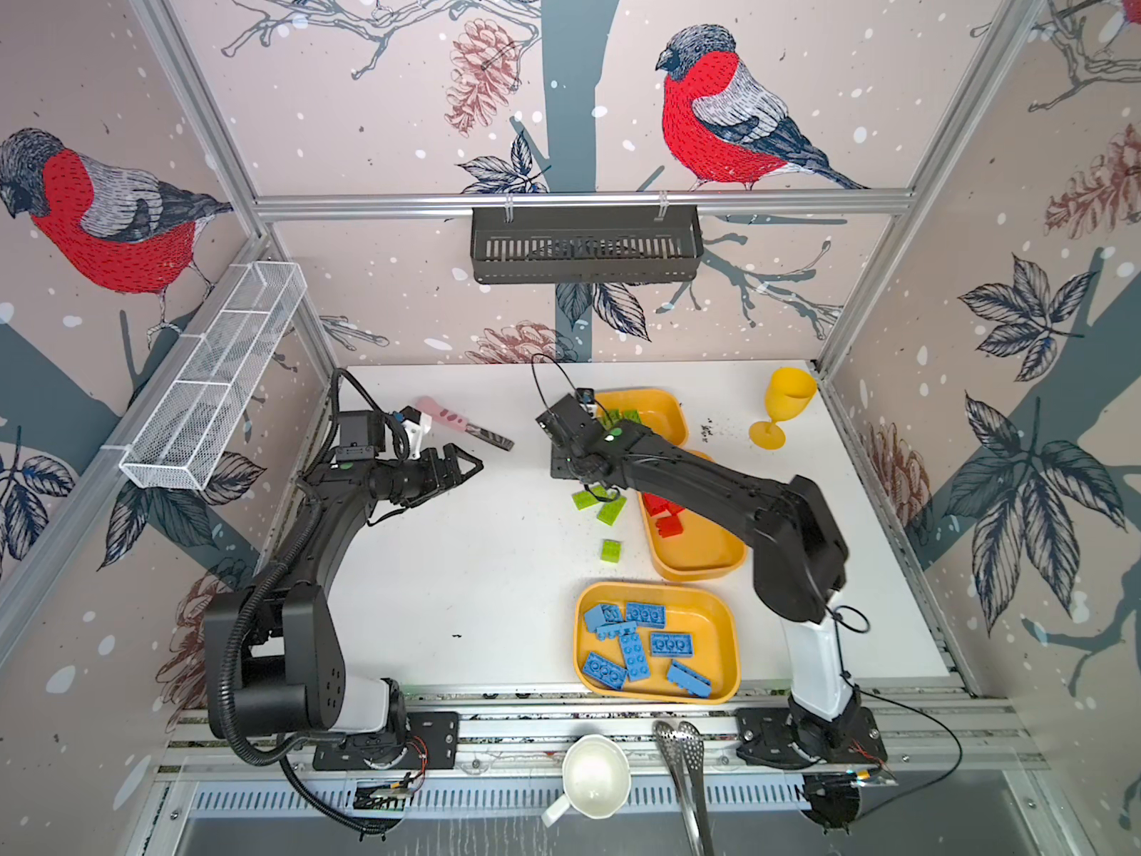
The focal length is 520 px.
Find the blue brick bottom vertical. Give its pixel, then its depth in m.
(611, 630), 0.823 m
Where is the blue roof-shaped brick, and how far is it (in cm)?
(597, 615), 83.1 cm
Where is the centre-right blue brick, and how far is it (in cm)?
(665, 644), 81.3 cm
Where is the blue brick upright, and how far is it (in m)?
(636, 665), 0.799 m
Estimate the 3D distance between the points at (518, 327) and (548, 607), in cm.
63.6
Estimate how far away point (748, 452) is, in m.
1.090
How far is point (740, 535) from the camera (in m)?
0.557
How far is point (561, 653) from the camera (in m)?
0.829
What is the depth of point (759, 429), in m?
1.124
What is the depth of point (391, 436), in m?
0.797
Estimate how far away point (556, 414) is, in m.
0.715
